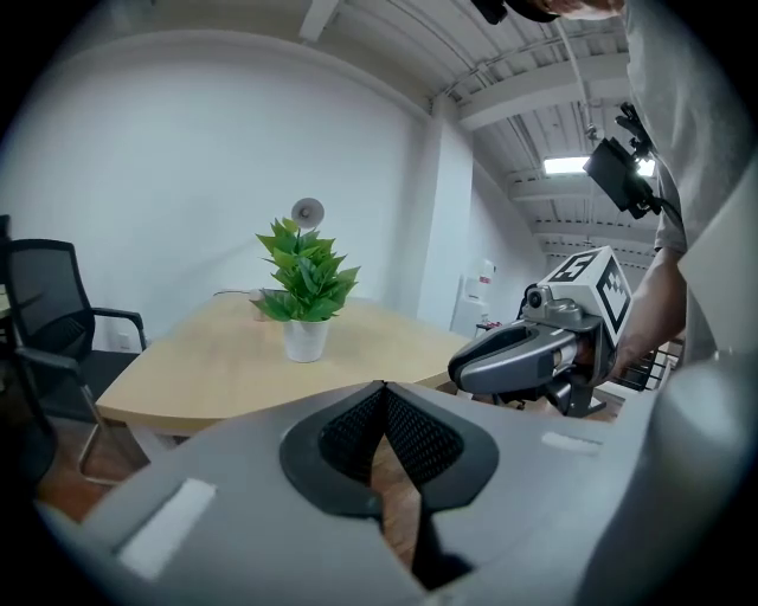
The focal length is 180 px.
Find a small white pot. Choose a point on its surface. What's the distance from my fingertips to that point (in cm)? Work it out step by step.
Where the fingertips would meet: pixel (392, 382), depth: about 11.0 cm
Small white pot: pixel (306, 341), depth: about 33.3 cm
Forward = object depth - fingertip depth = 33.3 - 11.0 = 22.3 cm
Right of the fingertips: about -15.5 cm
Down from the fingertips: about 2.9 cm
Distance = sqrt(forward^2 + right^2 + down^2) = sqrt(22.3^2 + (-15.5)^2 + 2.9^2) = 27.3 cm
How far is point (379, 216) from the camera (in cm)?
129.9
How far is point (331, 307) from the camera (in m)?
0.327
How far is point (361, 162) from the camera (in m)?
1.117
